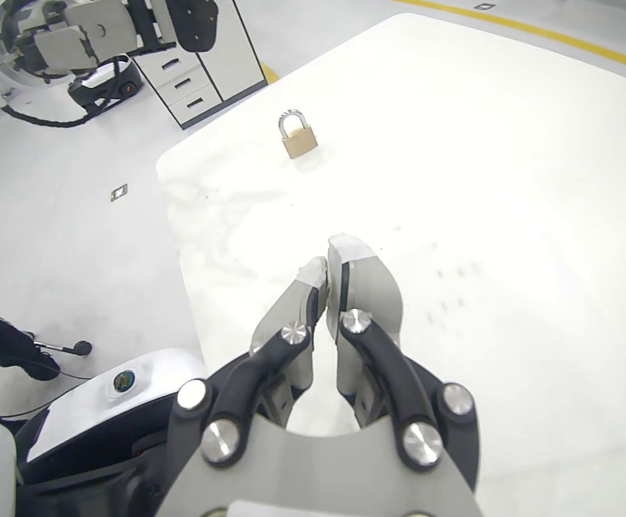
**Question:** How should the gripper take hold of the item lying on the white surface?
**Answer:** It should close its fingers firmly on opposite sides of the solid body before lifting.

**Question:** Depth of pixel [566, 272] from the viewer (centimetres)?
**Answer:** 21.6 cm.

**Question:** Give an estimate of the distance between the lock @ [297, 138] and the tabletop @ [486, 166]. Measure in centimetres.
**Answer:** 23.6 cm.

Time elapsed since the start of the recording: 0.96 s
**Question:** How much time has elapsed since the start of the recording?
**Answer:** The time elapsed since the start of the recording is 0.96 s.

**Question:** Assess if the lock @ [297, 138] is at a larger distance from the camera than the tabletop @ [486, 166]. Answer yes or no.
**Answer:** Yes.

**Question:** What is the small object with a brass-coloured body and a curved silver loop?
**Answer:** A padlock

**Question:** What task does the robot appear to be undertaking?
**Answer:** The robot appears to be preparing to pick up an object from the white surface.

